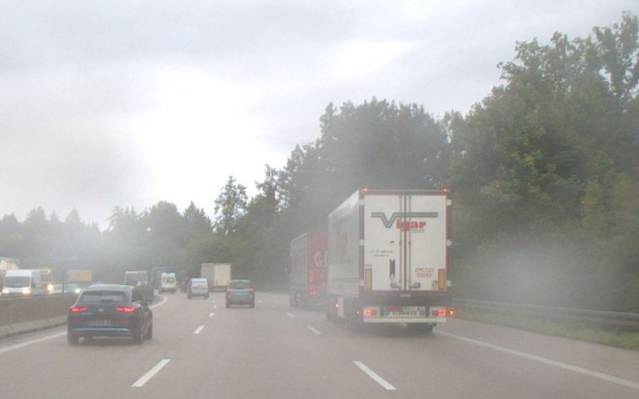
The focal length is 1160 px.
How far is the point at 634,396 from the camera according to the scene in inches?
622

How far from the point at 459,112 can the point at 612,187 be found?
14.2 meters

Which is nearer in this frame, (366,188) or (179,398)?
(179,398)

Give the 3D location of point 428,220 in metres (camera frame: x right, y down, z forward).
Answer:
(2.95, 0.55, 31.77)

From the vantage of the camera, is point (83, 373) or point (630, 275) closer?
point (83, 373)

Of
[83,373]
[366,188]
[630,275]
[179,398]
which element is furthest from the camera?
[630,275]

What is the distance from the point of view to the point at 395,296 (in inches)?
1244

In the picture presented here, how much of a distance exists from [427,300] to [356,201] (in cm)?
322

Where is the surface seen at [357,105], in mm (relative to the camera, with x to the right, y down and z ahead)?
(1010, -2422, 31739)

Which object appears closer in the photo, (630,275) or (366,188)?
(366,188)

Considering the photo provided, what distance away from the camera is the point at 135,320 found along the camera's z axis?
85.9 ft

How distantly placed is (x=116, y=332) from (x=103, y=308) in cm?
60

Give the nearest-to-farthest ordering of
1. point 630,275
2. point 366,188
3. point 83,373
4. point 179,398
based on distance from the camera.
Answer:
point 179,398
point 83,373
point 366,188
point 630,275

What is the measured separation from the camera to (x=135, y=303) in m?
26.1

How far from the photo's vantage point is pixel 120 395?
51.9ft

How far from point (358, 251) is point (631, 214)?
42.7ft

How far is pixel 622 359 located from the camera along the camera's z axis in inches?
910

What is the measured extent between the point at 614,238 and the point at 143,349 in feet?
63.9

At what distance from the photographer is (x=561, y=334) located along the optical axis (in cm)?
3110

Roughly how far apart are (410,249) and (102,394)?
17.0m

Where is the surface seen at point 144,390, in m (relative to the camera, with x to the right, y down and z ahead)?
(-2.47, 2.57, 16.18)

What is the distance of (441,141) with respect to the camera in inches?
1250

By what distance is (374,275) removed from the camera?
1245 inches
